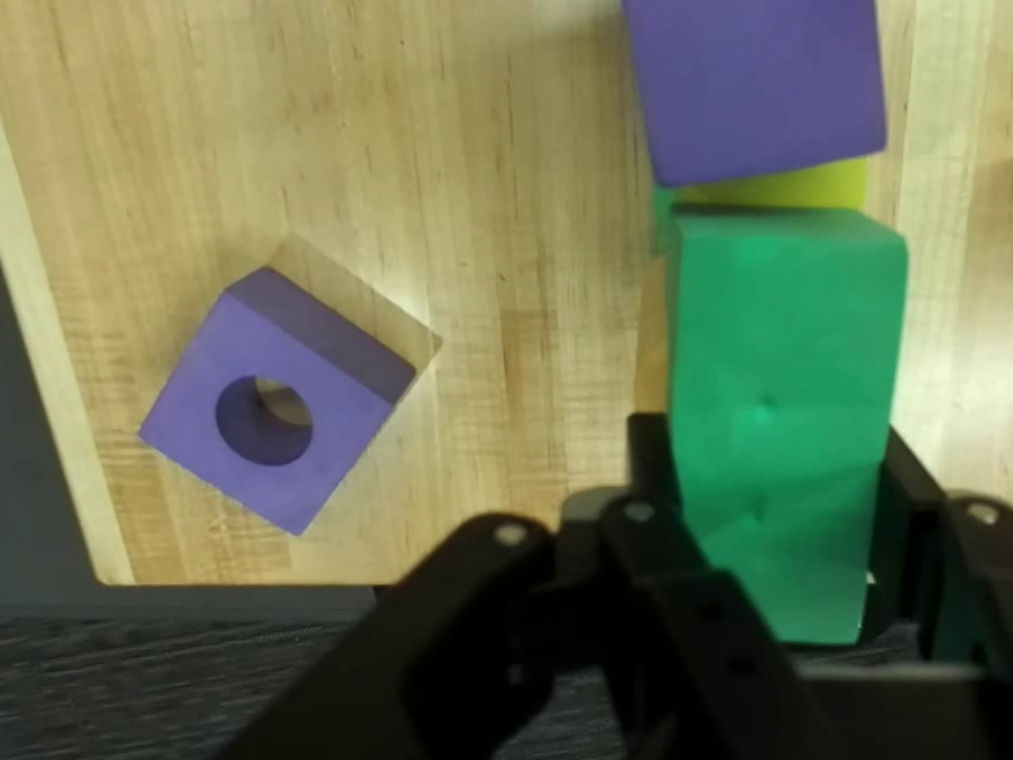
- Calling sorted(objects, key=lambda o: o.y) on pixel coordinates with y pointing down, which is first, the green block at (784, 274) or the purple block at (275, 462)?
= the green block
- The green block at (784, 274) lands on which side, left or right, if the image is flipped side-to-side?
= left
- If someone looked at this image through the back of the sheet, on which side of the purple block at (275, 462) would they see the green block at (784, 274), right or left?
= left
